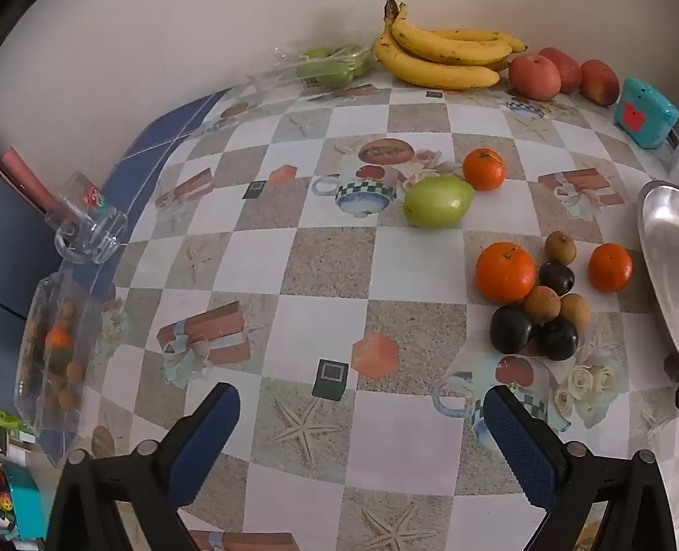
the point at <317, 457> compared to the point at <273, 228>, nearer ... point at <317, 457>
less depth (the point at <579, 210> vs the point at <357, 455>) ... point at <357, 455>
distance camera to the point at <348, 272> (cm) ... 21.3
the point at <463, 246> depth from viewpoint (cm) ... 20.2
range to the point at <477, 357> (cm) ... 16.3
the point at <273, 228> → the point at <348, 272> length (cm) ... 8.4
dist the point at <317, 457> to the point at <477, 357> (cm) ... 11.8
